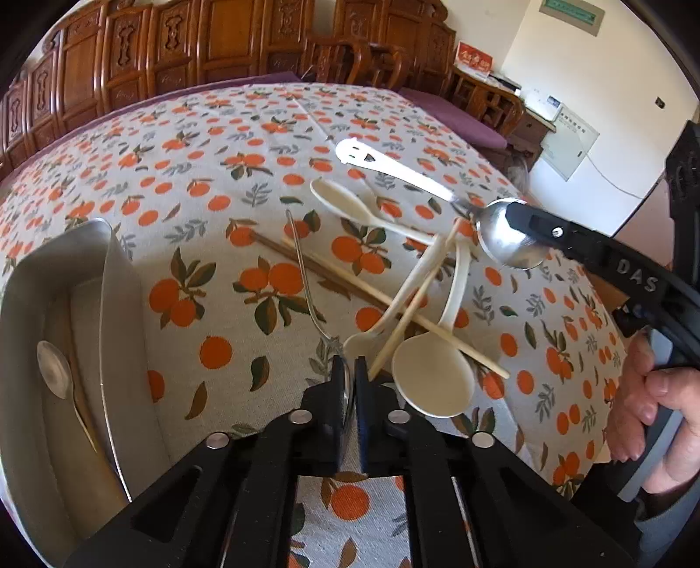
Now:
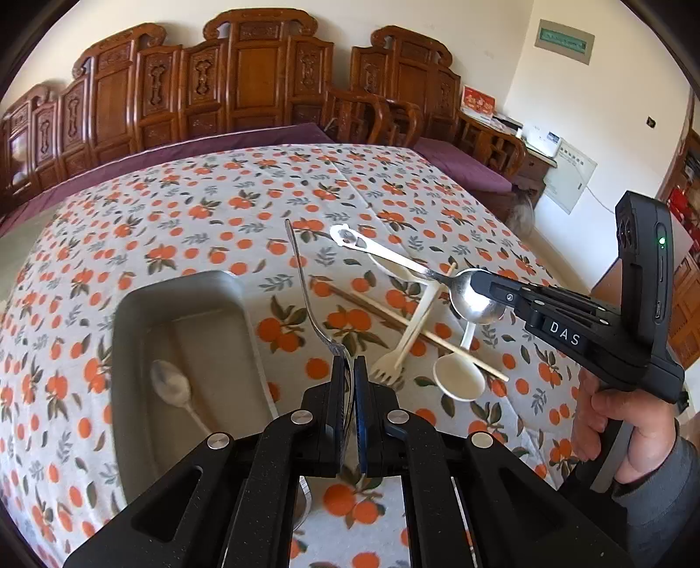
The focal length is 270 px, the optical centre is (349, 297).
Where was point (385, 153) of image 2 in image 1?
[362, 92]
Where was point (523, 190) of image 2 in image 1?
[518, 151]
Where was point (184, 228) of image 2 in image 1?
[109, 180]
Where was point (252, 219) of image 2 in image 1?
[180, 159]
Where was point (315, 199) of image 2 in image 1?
[262, 133]
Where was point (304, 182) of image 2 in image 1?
[255, 117]
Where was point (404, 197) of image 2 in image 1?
[377, 132]
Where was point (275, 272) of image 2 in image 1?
[187, 219]
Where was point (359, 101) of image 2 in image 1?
[339, 44]
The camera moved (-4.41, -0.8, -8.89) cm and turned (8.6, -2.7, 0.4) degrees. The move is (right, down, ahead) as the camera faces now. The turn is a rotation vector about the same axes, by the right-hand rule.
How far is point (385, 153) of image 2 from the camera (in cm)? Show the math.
In image 1: (362, 92)
Lens distortion: too large to triangulate
Depth ≈ 63.2 cm
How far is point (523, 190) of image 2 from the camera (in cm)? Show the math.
In image 1: (518, 151)
Lens distortion: too large to triangulate
Depth ≈ 134.4 cm
